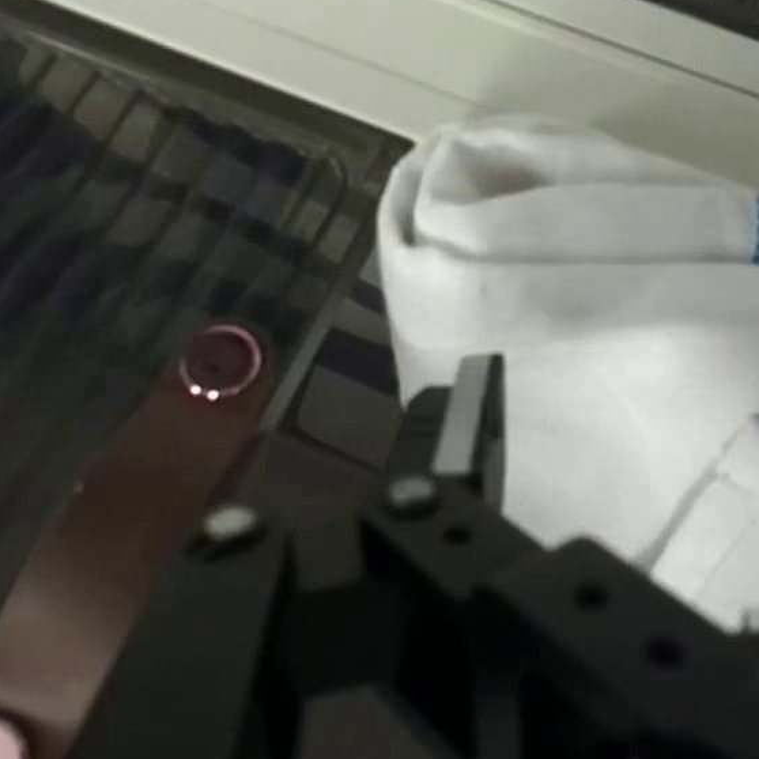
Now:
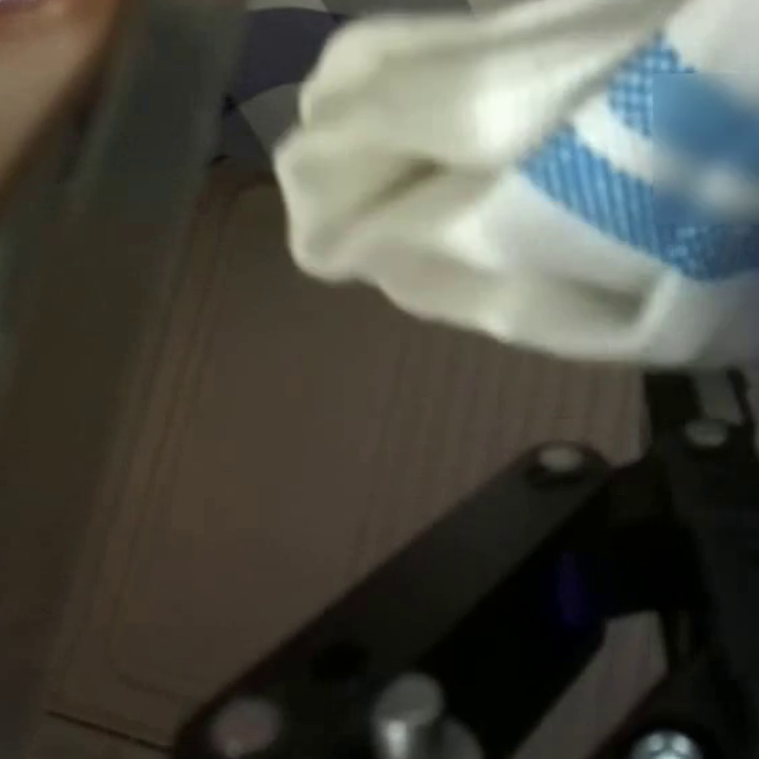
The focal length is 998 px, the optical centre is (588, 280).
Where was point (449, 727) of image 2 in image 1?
on the gripper
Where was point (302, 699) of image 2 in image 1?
on the gripper
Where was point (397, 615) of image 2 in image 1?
on the gripper
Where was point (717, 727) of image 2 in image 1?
on the gripper
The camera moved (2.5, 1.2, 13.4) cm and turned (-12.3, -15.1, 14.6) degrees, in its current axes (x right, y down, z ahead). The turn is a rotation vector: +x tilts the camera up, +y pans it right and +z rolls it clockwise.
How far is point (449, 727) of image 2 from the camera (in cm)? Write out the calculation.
Match in image 1: it moves with the camera, so can't triangulate
Estimated depth ~ 8.4 cm
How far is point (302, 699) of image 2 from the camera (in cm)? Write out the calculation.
Match in image 1: it moves with the camera, so can't triangulate
Estimated depth ~ 8.4 cm
